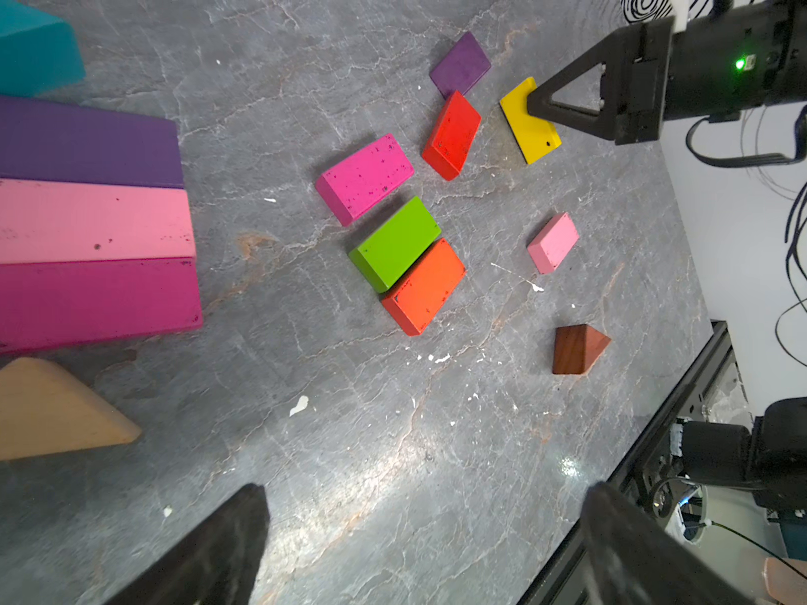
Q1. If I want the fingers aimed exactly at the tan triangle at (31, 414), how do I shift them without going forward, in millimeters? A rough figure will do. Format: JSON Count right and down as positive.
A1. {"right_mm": -122, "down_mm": -13}

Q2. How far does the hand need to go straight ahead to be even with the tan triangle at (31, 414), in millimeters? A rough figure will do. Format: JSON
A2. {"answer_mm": 17}

